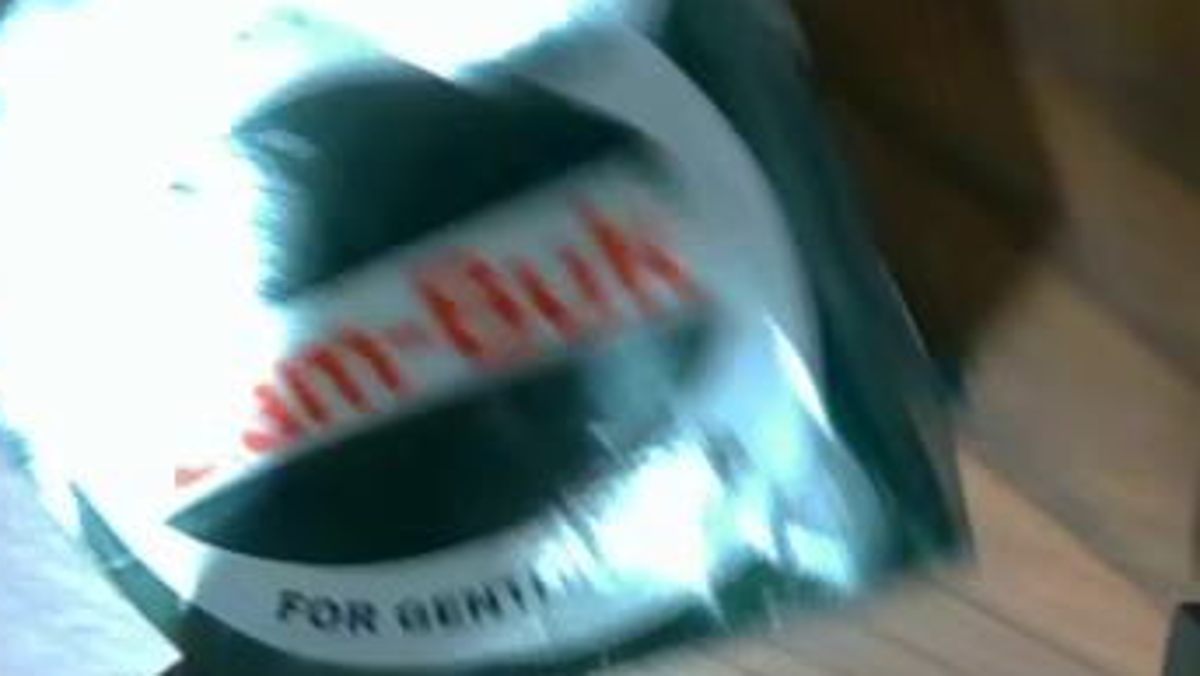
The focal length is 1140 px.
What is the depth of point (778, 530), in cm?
7.8
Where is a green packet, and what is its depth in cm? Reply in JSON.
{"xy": [348, 222], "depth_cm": 7.4}
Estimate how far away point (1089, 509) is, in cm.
10.3
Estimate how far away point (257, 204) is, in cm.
7.5
